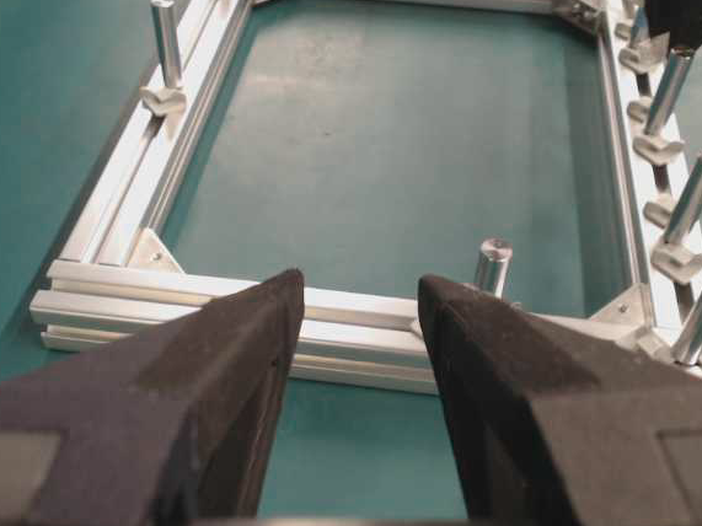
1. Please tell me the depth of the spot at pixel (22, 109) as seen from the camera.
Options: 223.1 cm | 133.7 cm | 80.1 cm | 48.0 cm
48.0 cm
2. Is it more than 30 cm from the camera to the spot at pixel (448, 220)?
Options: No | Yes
Yes
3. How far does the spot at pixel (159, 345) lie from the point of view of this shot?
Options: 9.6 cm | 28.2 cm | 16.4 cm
9.6 cm
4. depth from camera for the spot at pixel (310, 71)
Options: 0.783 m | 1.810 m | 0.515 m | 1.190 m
0.515 m
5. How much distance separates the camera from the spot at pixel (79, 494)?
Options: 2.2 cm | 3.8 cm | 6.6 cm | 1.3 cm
6.6 cm
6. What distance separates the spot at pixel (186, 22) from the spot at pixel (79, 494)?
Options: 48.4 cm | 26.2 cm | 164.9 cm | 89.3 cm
48.4 cm
